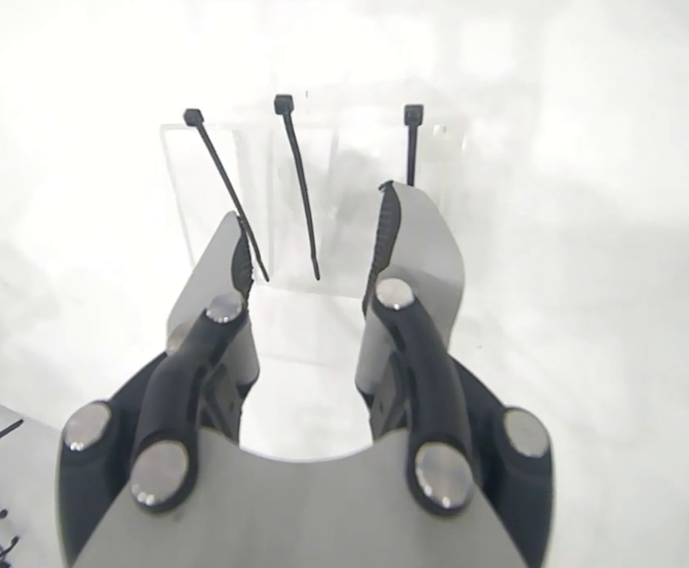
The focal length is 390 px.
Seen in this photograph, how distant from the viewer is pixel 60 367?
0.274m

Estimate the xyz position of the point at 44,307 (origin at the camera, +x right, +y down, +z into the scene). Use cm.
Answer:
(-20.2, 1.4, 23.8)

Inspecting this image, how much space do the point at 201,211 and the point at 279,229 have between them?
0.132ft

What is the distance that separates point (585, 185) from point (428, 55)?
0.231ft

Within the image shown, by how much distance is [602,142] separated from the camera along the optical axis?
4.76 inches

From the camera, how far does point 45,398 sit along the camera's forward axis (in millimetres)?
304

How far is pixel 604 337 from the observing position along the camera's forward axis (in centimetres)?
16.3

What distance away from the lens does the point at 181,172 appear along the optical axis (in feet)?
0.518

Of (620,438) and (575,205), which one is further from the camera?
(620,438)

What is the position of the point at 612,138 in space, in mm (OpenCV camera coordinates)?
(87, -49, 120)

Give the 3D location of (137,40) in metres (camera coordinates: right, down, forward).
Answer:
(-0.083, -0.099, 0.127)

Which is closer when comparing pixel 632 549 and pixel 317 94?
pixel 317 94

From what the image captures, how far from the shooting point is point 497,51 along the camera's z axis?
0.361ft

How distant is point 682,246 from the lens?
0.136m

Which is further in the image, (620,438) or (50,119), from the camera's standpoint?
(620,438)

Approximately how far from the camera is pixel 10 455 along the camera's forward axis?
7.791ft

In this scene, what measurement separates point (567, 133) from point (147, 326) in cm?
23.2

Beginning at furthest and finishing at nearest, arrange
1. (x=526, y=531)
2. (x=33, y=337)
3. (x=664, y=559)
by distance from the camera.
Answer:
(x=33, y=337) > (x=664, y=559) > (x=526, y=531)

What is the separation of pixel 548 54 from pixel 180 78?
133 millimetres

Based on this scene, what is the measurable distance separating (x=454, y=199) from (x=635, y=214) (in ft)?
0.193

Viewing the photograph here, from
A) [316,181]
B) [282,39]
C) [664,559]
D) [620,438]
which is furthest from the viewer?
[664,559]

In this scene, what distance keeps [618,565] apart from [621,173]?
0.224 meters

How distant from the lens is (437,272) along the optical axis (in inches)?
3.78
